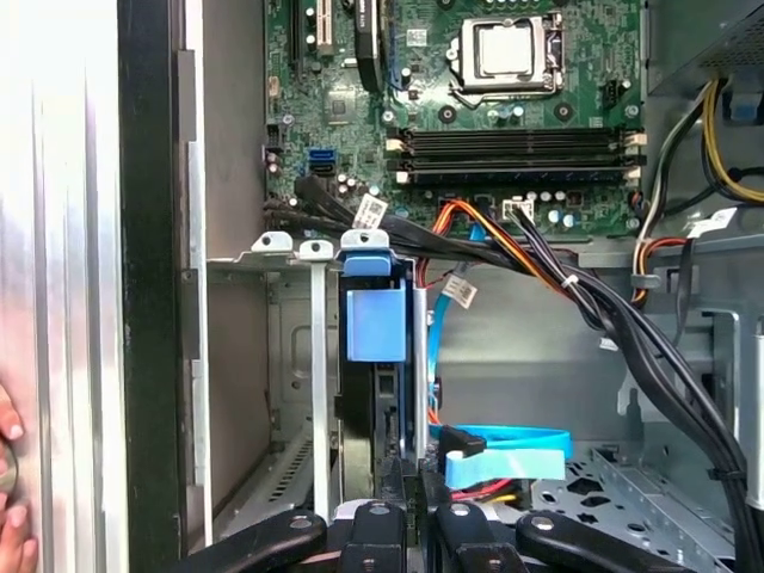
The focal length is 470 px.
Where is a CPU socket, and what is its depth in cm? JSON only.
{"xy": [505, 59], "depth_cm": 30.1}
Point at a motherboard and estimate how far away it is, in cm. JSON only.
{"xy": [494, 104], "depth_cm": 30.5}
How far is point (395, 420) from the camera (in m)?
0.179
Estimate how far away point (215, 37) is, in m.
0.231
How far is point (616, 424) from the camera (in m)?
0.323
